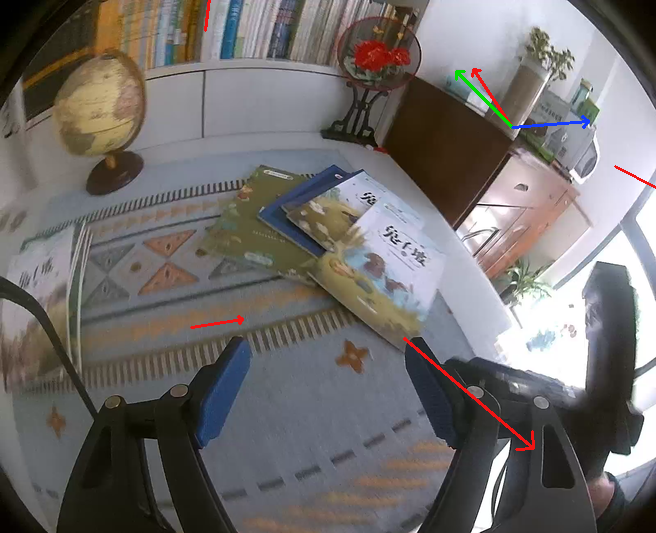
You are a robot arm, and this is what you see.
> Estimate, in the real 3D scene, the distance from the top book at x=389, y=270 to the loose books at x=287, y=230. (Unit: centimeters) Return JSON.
{"answer_cm": 15.7}
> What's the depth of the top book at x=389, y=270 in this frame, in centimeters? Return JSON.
{"answer_cm": 35.3}
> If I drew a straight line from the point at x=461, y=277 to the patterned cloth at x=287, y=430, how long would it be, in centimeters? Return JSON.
{"answer_cm": 37.5}
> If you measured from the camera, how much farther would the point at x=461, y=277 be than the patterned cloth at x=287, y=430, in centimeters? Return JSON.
{"answer_cm": 19.0}
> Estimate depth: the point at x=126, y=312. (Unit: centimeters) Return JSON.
{"answer_cm": 23.4}
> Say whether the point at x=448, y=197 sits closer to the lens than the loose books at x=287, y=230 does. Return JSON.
{"answer": false}
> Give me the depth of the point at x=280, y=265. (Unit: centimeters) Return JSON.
{"answer_cm": 32.5}
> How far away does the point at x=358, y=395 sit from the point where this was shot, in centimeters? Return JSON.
{"answer_cm": 25.7}
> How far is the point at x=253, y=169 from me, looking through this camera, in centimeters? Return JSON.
{"answer_cm": 43.7}
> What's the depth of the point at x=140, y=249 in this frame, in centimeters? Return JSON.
{"answer_cm": 28.7}
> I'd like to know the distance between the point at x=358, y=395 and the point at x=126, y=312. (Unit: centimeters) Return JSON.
{"answer_cm": 29.5}
